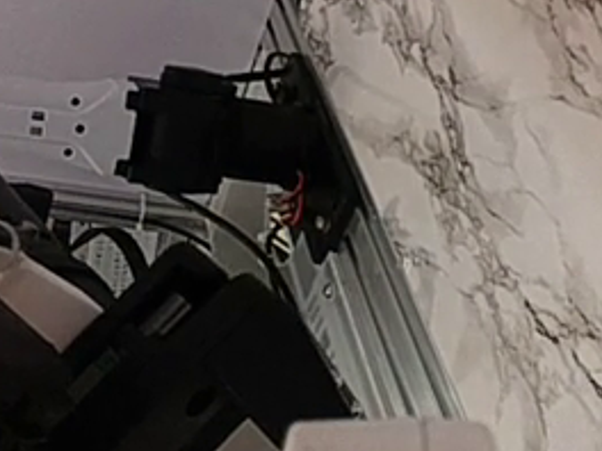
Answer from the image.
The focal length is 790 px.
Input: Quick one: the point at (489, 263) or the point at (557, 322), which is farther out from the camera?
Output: point at (489, 263)
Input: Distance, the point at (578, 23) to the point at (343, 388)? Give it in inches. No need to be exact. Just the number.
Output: 11
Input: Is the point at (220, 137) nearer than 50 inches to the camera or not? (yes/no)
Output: Yes
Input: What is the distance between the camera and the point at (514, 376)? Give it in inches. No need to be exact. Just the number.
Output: 14
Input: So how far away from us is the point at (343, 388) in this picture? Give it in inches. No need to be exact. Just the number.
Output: 20
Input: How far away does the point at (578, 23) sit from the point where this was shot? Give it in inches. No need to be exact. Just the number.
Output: 13
